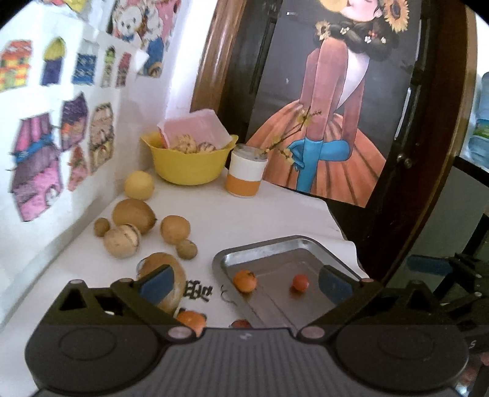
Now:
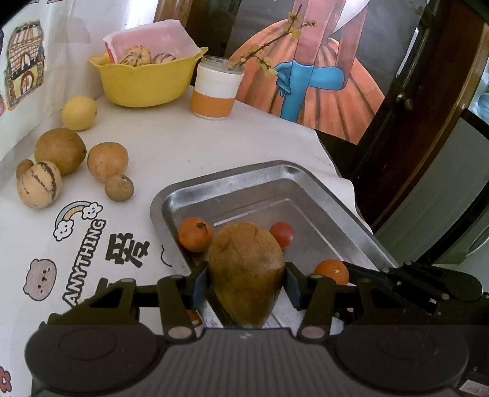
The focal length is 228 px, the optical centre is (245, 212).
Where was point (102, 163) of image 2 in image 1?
[174, 230]
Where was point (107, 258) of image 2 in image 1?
[184, 295]
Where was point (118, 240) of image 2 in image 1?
[189, 285]
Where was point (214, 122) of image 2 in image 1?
[245, 200]
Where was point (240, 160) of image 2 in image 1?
[268, 231]
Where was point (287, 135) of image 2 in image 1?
[302, 208]
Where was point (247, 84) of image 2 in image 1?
hidden
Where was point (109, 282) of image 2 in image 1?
[185, 310]
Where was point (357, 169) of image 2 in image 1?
[367, 228]
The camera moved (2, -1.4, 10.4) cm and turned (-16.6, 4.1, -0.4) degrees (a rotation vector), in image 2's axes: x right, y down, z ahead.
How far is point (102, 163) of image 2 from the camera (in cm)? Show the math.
In image 1: (174, 230)
Lens distortion: too large to triangulate
Depth by eye ≈ 18.7 cm
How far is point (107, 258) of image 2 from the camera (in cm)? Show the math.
In image 1: (184, 295)
Lens distortion: too large to triangulate
Depth by eye ≈ 15.7 cm
